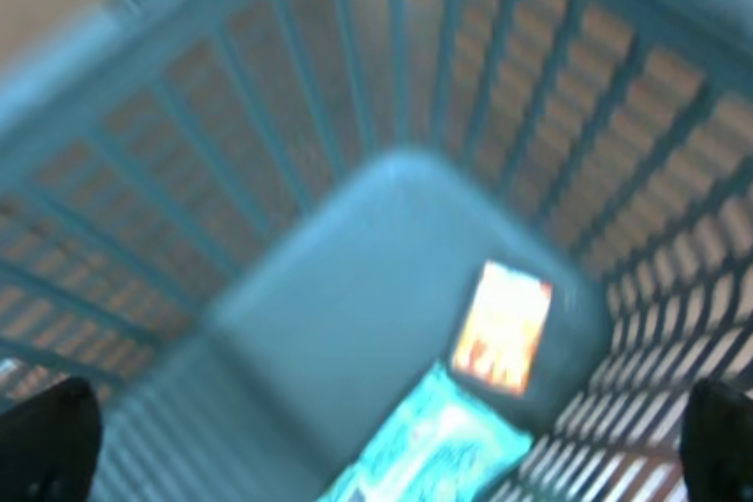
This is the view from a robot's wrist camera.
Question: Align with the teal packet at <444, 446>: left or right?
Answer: Right

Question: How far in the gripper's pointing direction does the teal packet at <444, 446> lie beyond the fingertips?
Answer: 7.4 in

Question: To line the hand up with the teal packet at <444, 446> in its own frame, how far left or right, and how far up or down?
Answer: Right by 1.6 in and down by 8.8 in

